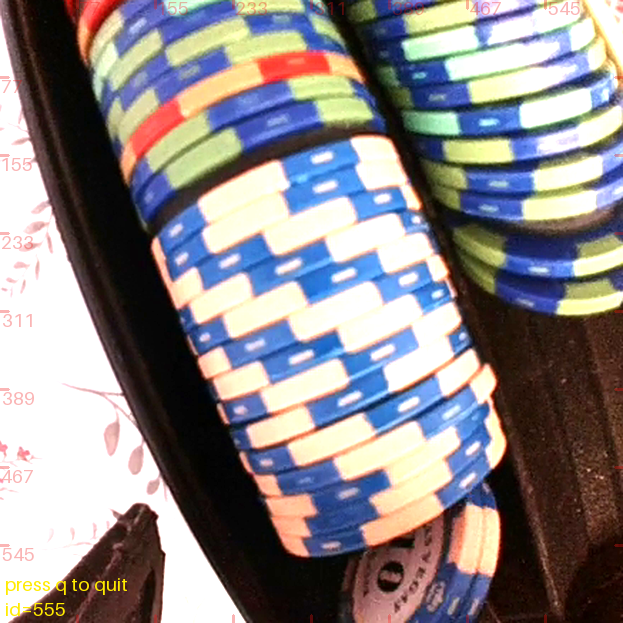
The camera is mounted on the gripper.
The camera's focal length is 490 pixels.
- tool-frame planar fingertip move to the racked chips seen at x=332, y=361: 1 cm to the right, 6 cm up
